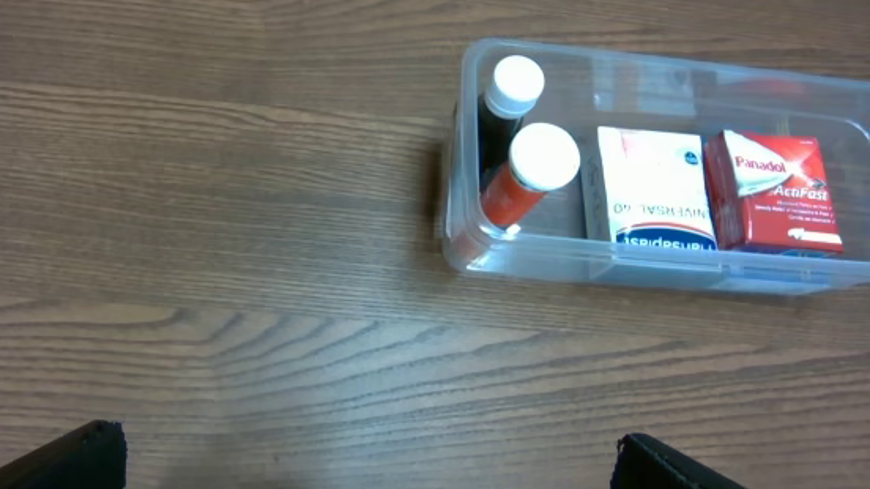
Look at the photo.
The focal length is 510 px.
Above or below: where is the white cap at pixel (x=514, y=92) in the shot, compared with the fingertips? above
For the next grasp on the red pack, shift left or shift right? right
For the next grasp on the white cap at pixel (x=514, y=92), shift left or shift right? right
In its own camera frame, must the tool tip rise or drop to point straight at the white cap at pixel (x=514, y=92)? up
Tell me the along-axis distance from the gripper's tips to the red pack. 25.9 cm
